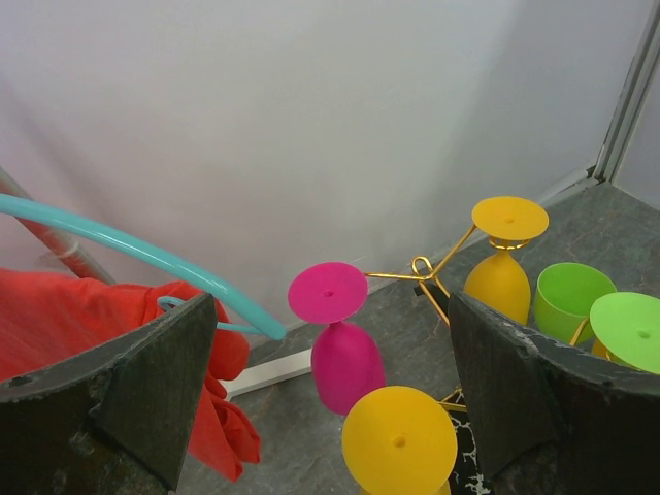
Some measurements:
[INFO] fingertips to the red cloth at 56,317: 0.235 metres
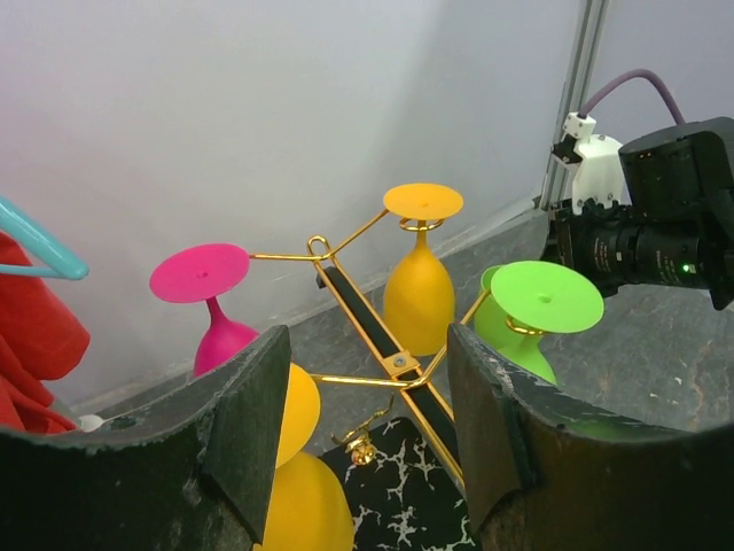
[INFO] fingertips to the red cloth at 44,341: 0.240 metres
